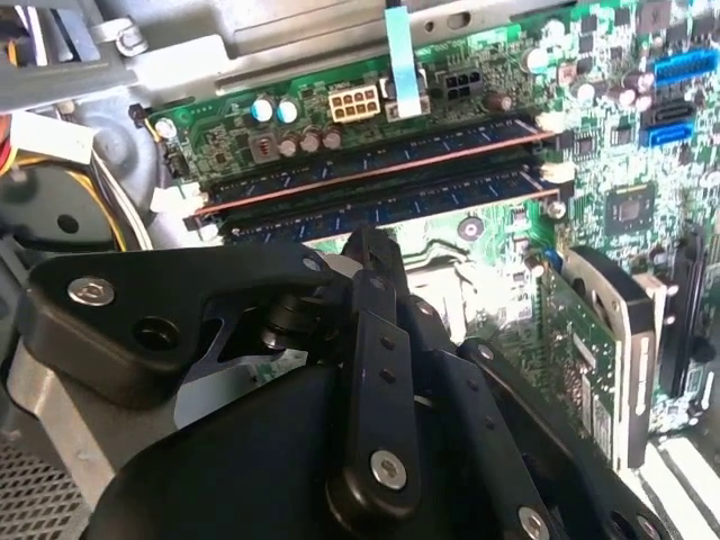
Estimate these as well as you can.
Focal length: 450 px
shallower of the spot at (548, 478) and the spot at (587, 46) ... the spot at (548, 478)
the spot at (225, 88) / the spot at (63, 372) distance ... 5.9 inches
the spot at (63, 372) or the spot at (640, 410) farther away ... the spot at (640, 410)
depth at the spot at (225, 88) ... 7.2 inches
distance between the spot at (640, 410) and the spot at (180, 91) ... 8.7 inches
